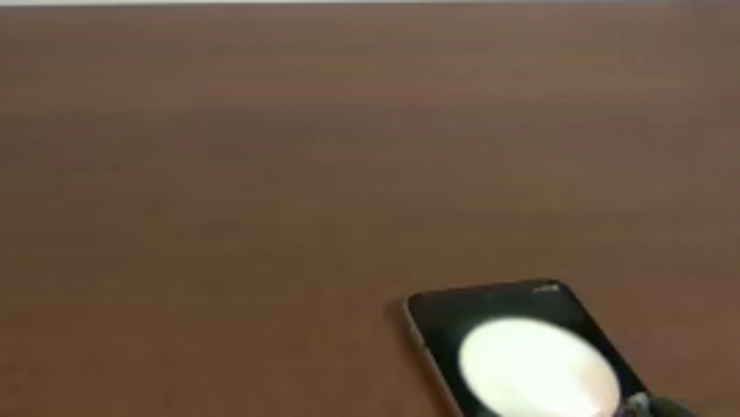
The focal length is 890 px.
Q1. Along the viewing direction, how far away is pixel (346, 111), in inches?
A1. ~19.8 inches

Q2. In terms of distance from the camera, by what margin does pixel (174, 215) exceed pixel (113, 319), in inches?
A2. ~2.3 inches

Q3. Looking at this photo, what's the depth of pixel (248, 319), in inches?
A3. ~14.0 inches

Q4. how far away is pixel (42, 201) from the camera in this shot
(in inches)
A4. ~15.7 inches

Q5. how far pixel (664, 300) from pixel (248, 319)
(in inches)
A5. ~6.9 inches

